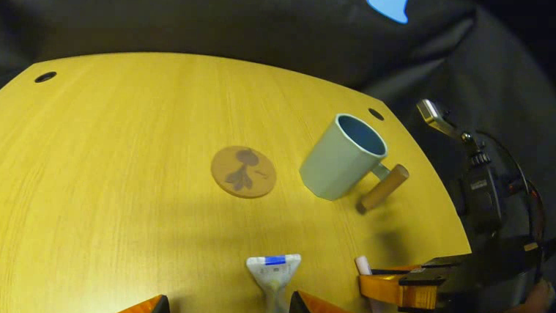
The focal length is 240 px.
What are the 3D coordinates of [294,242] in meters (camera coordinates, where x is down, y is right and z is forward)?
(0.102, 0.020, 0.234)

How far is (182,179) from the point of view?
23.8 centimetres

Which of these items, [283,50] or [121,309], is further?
[283,50]

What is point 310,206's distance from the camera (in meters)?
0.280

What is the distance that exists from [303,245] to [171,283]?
0.144 metres

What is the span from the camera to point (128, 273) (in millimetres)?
144

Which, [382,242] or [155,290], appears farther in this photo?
[382,242]

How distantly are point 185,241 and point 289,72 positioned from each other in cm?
56.9

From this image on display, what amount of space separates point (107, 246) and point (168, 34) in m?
0.535

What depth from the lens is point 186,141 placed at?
282mm

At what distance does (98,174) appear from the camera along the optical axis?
199 mm

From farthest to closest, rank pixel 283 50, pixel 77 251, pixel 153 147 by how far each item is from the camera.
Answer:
pixel 283 50, pixel 153 147, pixel 77 251

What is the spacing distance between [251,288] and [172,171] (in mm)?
164

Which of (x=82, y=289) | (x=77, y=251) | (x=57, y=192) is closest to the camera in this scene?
(x=82, y=289)

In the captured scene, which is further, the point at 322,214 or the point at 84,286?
the point at 322,214

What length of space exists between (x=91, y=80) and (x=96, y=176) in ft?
0.895

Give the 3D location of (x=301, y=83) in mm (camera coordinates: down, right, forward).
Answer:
(-215, 66, 579)

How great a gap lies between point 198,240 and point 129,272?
74 millimetres

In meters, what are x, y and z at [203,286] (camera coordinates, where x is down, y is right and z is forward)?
(0.125, -0.061, 0.163)

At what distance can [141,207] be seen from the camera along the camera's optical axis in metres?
0.195

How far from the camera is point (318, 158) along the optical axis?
0.282m

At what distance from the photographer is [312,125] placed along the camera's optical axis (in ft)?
1.396

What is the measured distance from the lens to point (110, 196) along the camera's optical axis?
189 millimetres
